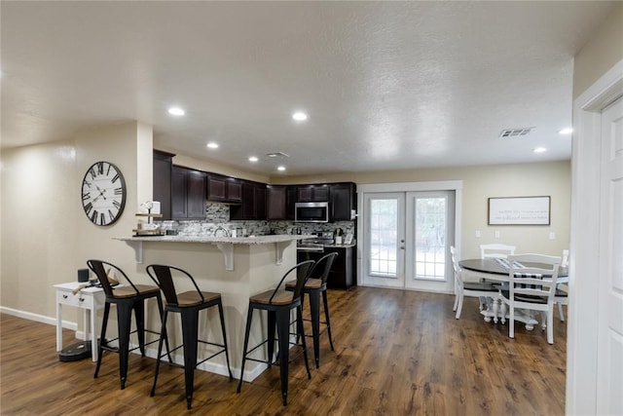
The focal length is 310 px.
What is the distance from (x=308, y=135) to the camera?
3789 mm

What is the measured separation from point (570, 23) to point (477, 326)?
3663 mm

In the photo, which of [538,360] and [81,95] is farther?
[538,360]

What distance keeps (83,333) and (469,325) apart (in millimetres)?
4836

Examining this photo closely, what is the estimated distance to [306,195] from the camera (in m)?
6.80

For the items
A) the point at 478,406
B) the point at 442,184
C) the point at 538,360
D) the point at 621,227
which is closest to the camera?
the point at 621,227

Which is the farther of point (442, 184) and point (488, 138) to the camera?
point (442, 184)

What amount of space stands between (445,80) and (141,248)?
3197mm

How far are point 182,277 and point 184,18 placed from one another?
2.27m

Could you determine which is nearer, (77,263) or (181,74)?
(181,74)

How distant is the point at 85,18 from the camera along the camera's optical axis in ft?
5.16

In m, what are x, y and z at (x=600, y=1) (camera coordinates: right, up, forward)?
(1.35, 0.96, 1.44)

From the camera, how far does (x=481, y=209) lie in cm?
574

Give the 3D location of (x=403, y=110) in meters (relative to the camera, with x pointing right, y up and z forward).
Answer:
(0.86, 0.92, 2.89)

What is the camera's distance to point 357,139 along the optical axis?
3959 millimetres

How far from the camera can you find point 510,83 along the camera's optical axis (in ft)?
7.57

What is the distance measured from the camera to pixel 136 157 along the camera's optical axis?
3.22 metres

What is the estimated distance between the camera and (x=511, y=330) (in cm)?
371

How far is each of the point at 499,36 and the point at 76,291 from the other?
4067 millimetres

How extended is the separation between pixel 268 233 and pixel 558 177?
5799 mm

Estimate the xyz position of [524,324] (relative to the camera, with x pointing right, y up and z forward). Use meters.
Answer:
(2.90, -1.59, 4.19)

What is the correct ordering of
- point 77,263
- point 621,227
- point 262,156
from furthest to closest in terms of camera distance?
point 262,156 → point 77,263 → point 621,227

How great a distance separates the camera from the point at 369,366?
2.99 metres
